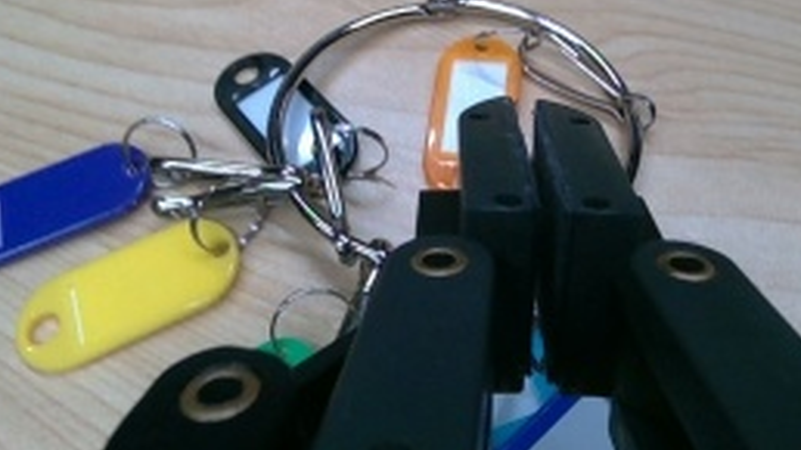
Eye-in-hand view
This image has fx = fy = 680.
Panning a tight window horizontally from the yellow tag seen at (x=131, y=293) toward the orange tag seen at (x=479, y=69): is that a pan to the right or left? right
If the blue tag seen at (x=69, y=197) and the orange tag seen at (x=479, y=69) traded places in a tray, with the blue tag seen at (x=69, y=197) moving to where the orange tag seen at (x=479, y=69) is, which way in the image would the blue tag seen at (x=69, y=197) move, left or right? right
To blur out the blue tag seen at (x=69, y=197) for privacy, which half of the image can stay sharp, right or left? right
